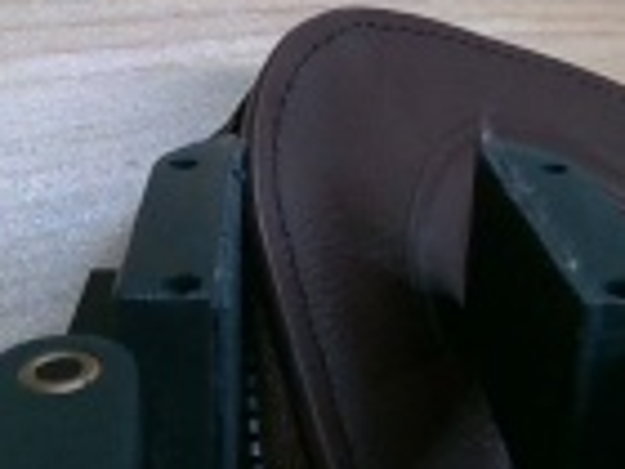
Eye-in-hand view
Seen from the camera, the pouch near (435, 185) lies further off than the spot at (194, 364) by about forty-six millimetres.
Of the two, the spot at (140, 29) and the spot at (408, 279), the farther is the spot at (140, 29).
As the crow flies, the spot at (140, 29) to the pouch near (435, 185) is fifty-three millimetres.
